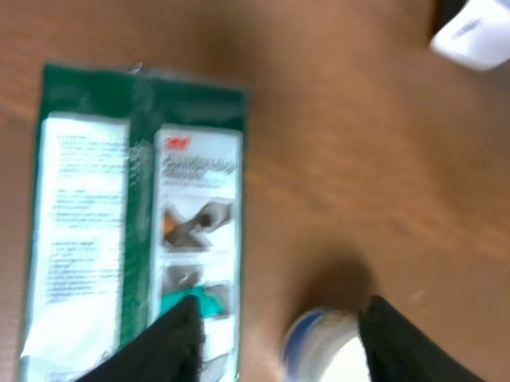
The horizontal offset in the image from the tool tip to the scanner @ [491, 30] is 8 inches right.
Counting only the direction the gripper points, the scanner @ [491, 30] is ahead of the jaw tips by 11 inches.
